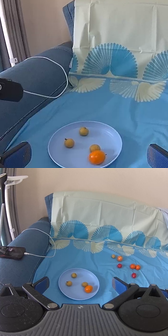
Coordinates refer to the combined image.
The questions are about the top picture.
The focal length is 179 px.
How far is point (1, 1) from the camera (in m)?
0.768
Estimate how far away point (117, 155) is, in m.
0.412
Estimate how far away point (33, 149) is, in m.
0.483
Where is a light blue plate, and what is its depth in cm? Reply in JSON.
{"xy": [113, 135], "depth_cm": 49.1}
